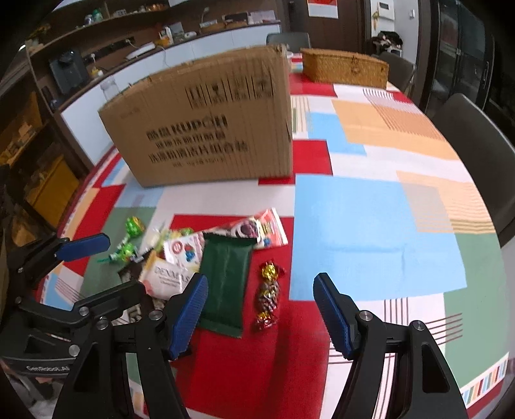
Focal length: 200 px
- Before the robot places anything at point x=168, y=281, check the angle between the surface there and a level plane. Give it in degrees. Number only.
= 14
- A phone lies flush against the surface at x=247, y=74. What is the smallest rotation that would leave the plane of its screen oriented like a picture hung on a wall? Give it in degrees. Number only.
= 1
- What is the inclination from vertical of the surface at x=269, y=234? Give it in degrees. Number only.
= 60
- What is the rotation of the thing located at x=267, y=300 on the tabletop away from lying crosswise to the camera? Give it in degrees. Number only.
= 82
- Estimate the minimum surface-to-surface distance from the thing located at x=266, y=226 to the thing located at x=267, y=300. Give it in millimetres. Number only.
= 20
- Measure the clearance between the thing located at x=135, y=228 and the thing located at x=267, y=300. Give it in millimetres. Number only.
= 162
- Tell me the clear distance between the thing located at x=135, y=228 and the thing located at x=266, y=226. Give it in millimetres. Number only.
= 101
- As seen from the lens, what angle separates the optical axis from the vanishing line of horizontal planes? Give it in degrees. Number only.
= 52
